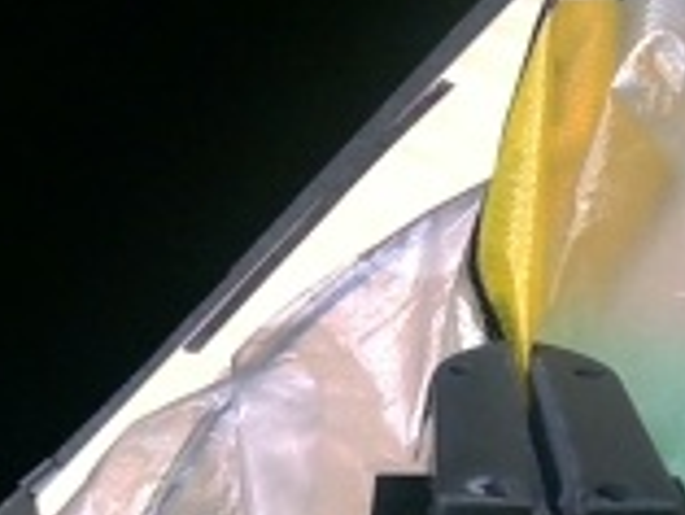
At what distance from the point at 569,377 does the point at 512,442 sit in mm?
17

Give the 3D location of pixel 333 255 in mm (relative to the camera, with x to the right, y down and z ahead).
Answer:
(-3, 0, 418)

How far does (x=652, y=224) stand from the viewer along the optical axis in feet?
0.473

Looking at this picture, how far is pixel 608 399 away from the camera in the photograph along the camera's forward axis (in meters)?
0.092

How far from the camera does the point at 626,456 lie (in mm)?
81

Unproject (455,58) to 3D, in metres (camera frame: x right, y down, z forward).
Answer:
(0.056, -0.096, 0.472)

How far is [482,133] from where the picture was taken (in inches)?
16.28

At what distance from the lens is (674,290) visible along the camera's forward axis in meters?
0.154

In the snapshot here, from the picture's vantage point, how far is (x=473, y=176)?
402 mm

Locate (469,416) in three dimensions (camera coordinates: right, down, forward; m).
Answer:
(0.013, 0.016, 0.093)

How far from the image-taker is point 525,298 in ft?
0.415

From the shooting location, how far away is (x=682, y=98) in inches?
5.46

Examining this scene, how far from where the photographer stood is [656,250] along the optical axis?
0.147 m
